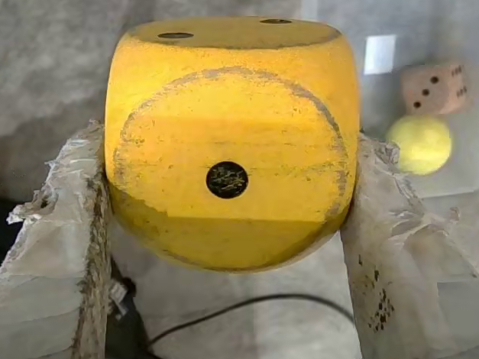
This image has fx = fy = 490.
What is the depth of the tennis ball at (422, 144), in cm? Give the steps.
Actual size ≈ 6.9 cm
Opposite edges: (409, 115), (435, 172)
Apparent size = √((435 − 409)² + (172 − 115)²) = 63 px
Distance from the camera = focal length × actual size ÷ apparent size = 490 × 6.9 ÷ 63 = 53.7 cm
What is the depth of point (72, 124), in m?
0.553
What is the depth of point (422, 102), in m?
0.498
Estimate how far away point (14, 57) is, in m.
0.517
